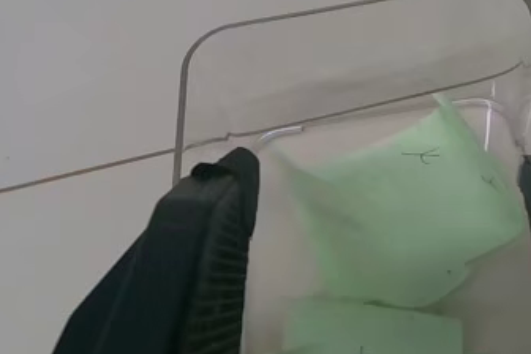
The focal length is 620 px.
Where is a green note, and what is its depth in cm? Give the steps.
Position in the image: (403, 212)
Edges: (313, 247), (504, 174)
Apparent size = √((504 - 313)² + (247 - 174)²) = 204 px
Real size ≈ 6.5 cm
Distance from the camera = focal length × real size / apparent size = 620 × 6.5 / 204 = 19.8 cm
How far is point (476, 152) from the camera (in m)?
0.20
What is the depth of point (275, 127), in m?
0.23
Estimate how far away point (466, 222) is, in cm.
18.6
